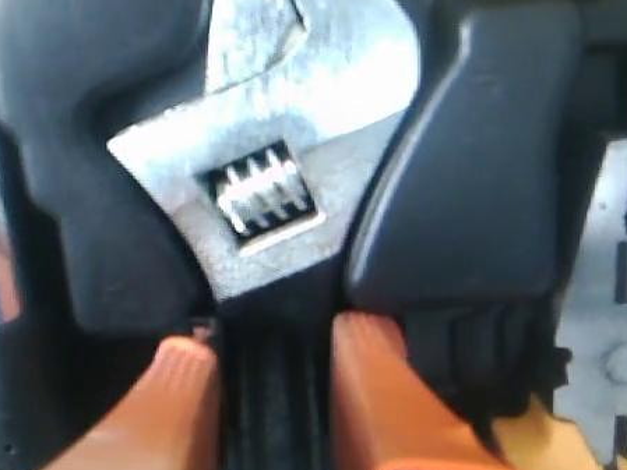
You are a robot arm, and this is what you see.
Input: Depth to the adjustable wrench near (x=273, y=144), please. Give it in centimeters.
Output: Roughly 10.3 cm
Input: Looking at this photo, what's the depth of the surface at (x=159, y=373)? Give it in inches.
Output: Roughly 3.7 in
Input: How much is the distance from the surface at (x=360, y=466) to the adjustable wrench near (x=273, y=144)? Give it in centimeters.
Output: Roughly 4.7 cm
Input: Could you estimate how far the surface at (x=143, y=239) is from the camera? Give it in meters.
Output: Roughly 0.107 m
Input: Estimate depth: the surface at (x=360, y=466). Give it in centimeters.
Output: Roughly 9.6 cm
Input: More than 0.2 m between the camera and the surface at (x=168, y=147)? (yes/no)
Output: No
